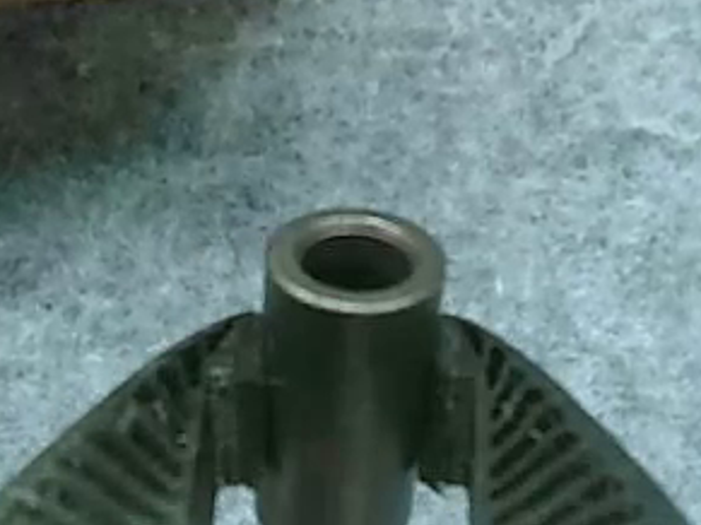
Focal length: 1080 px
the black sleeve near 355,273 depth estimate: 111 millimeters
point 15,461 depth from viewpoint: 192 millimeters
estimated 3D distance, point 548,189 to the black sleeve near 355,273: 70 millimeters
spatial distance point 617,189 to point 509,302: 25 millimeters
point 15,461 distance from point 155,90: 67 millimeters
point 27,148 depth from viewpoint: 190 millimeters
